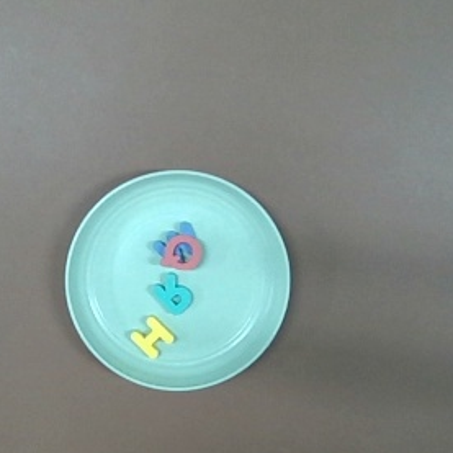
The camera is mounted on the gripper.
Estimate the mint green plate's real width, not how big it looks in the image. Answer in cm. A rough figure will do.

20

